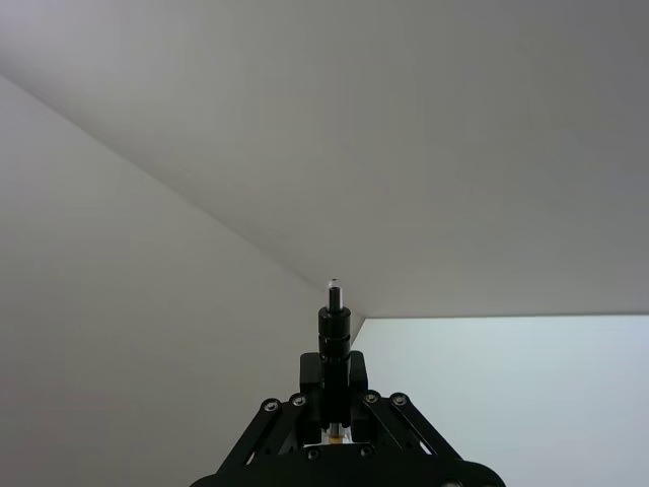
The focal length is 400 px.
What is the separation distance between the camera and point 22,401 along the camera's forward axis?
27.50 inches

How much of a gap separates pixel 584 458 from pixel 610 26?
33.9cm

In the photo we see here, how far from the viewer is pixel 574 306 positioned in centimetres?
42.1

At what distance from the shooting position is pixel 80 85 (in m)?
0.587

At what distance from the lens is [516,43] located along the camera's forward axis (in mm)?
208

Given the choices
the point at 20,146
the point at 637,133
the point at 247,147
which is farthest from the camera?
the point at 20,146

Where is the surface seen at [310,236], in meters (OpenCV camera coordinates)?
(-0.017, -0.011, 0.649)

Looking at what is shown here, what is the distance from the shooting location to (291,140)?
0.411 m

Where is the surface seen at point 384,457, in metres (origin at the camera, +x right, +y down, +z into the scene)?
(0.016, 0.055, 0.103)

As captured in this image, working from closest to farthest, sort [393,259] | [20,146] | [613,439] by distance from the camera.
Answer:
[613,439]
[393,259]
[20,146]

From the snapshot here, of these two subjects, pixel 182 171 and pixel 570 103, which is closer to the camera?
pixel 570 103

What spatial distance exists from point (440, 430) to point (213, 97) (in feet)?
1.597

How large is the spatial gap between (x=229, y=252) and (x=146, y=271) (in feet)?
0.556

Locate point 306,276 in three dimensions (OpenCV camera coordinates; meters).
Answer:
(-0.033, 0.071, 0.878)

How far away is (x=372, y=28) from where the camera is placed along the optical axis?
0.242m

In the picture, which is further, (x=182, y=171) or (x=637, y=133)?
(x=182, y=171)

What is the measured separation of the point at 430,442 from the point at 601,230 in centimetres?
27.1

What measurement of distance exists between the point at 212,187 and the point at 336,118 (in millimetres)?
393

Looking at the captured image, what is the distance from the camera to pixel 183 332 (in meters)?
0.803

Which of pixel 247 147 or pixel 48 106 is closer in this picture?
pixel 247 147

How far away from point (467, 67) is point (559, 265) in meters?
0.231

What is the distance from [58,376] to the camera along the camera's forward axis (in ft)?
2.366

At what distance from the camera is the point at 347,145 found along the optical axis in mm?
367
